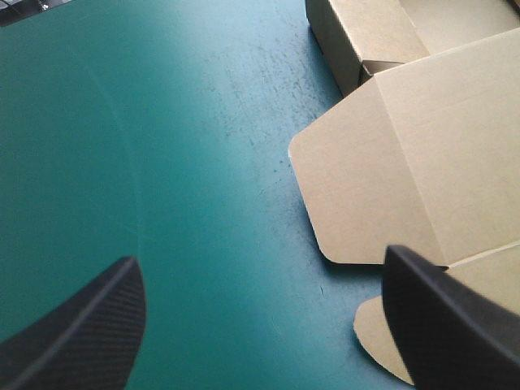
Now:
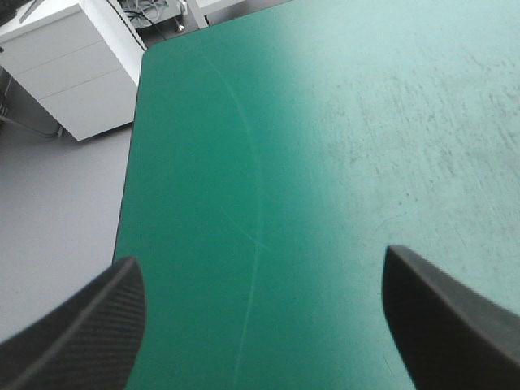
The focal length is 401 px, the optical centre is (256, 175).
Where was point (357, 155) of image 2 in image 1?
[231, 129]
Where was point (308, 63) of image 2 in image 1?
[173, 39]
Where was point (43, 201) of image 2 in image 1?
out of view
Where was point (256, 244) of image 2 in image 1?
[138, 235]
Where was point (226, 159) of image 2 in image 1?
[95, 150]
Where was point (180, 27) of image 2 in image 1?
[44, 6]
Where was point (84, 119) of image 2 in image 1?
out of view
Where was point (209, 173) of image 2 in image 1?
[77, 168]
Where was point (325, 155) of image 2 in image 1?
[200, 133]
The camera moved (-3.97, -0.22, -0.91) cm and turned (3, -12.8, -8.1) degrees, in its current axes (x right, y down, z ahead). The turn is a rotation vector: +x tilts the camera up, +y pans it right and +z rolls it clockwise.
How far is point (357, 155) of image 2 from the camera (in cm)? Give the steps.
Match in image 1: (231, 129)
Lens distortion: small
Corrected for the turn = (231, 129) rotated by (-3, 12.8, 8.1) degrees = (326, 153)
Shift in x = 326 − 357 = -31 px
Pixels from centre = 326 − 256 = 70 px
Depth = (focal length × move right − pixels from centre × move ahead) / shift = (401 × (-3.97) − 70 × (-0.91)) / (-31) = (-1591.97 − (-63.7)) / (-31) = -1528.27 / (-31) = 49.3 cm
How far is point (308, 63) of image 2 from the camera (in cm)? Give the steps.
Match in image 1: (173, 39)
Lens distortion: small
Corrected for the turn = (173, 39) rotated by (-3, 12.8, 8.1) degrees = (282, 60)
Shift in x = 282 − 308 = -26 px
Pixels from centre = 282 − 256 = 26 px
Depth = (focal length × move right − pixels from centre × move ahead) / shift = (401 × (-3.97) − 26 × (-0.91)) / (-26) = (-1591.97 − (-23.66)) / (-26) = -1568.31 / (-26) = 60.3 cm
